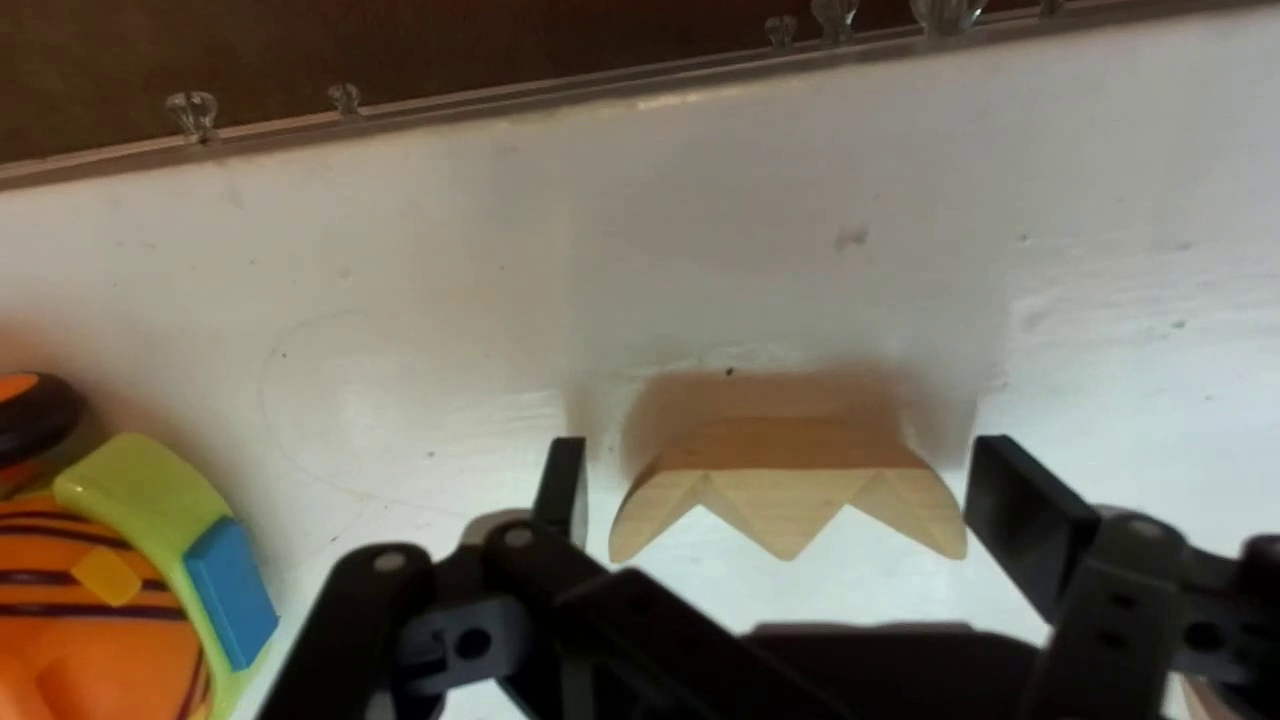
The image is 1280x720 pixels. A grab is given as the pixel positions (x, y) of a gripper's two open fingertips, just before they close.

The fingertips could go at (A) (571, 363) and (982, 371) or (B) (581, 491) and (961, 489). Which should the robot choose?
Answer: B

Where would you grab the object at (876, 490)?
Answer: [[766, 556], [775, 385]]

